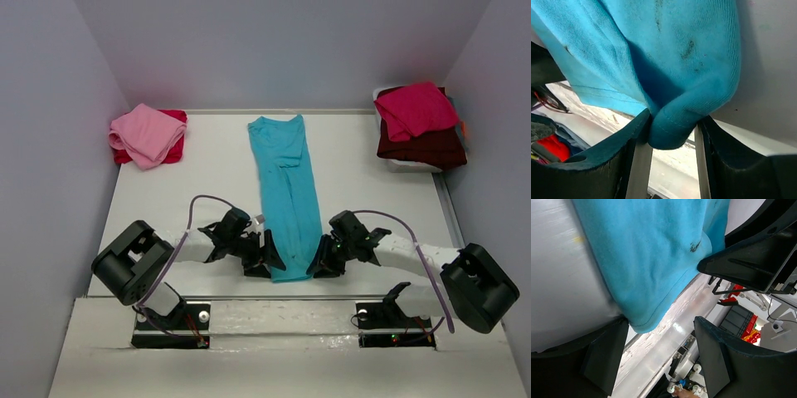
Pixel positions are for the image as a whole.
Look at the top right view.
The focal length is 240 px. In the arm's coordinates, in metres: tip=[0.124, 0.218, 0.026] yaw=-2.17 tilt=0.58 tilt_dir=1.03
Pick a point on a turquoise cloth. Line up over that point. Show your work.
Turquoise cloth: at (676, 115)
Where the gripper would land: (684, 98)
Error right in the image: about 0.010 m (measured in the arm's xy plane; from this camera angle, the point appears left of the landing spot)
Error up in the image: about 0.021 m (measured in the arm's xy plane; from this camera angle, the point appears below the landing spot)
Image right, in the arm's axes = (cos(yaw), sin(yaw)) = (cos(-2.17), sin(-2.17)) = (-0.564, -0.826)
Image up, in the arm's axes = (-sin(yaw), cos(yaw)) = (0.826, -0.564)
Move = error right * image right + error up * image up = 0.010 * (-0.564, -0.826) + 0.021 * (0.826, -0.564) = (0.012, -0.020) m
Target = tip + move = (0.124, 0.218) + (0.012, -0.020) = (0.136, 0.198) m
Distance to move = sqrt(0.012^2 + (-0.020)^2) = 0.023 m
Lined up before moving (within 0.02 m)? 0.023 >= 0.02, so no
